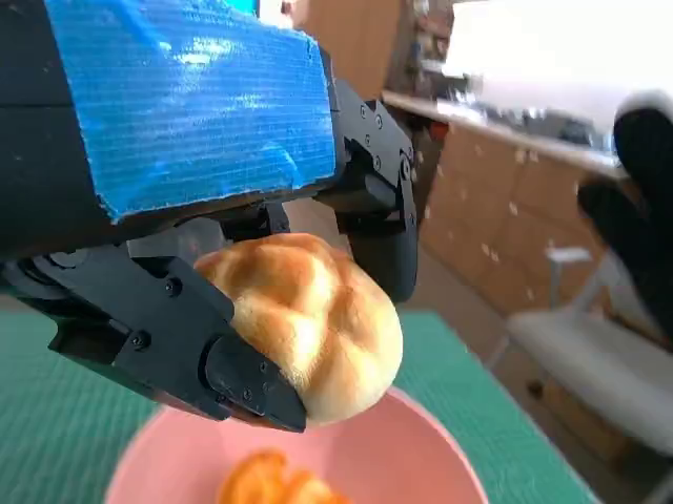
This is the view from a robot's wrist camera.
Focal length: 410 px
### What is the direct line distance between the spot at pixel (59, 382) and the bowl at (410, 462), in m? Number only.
0.309

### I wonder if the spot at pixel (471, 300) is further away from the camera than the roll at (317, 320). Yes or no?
Yes

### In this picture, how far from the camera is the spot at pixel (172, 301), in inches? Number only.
3.2

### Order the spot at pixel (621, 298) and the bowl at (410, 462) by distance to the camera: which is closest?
bowl at (410, 462)

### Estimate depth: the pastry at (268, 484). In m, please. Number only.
0.250

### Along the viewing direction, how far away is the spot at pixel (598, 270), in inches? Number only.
48.6

